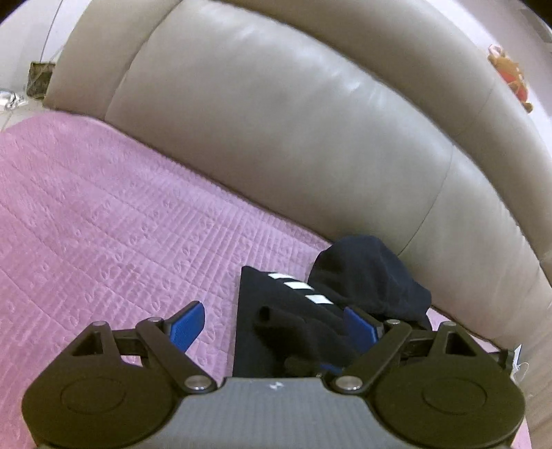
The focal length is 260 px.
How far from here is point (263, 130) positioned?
16.03 inches

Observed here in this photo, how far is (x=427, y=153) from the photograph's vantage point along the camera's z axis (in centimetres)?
41.1

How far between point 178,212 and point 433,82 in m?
0.543

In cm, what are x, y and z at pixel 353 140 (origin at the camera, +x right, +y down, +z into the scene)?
(14.2, -17.8, 40.8)

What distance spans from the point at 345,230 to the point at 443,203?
0.223 meters

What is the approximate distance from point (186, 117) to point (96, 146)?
0.570 feet

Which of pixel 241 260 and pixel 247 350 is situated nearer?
pixel 247 350

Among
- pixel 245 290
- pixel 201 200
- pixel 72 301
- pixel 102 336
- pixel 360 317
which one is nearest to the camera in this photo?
pixel 102 336

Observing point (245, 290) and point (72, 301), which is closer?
point (72, 301)

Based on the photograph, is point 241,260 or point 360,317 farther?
point 241,260

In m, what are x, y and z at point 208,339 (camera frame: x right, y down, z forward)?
(-0.068, 0.103, 0.250)

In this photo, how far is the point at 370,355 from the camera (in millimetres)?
70

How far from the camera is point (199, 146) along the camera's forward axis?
0.422 m

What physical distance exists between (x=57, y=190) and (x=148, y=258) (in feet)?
0.556

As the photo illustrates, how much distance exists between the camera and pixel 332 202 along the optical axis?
0.449 m

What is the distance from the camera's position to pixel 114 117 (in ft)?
1.320

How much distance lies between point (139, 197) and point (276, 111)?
0.263 m

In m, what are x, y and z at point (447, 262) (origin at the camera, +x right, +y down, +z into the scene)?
(0.391, 0.047, 0.474)

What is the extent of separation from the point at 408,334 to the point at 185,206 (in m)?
0.360

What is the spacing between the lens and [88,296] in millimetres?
199

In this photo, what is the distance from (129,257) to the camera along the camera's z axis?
0.263m

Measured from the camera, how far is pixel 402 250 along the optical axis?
1.544 feet

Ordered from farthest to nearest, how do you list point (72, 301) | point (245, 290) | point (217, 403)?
point (245, 290), point (72, 301), point (217, 403)
